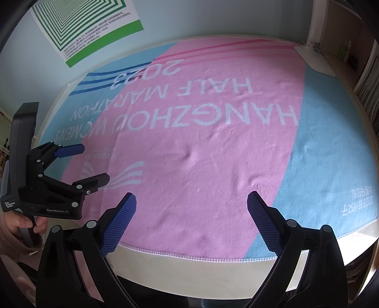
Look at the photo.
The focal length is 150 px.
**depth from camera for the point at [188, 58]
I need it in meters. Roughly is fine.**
0.32 m

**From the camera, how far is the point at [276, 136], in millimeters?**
198 mm

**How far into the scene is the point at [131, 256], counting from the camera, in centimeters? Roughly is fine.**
17 cm

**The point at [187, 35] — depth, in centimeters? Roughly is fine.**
40 cm

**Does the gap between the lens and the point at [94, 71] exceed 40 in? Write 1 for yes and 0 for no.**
0

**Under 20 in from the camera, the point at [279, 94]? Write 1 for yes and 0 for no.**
1

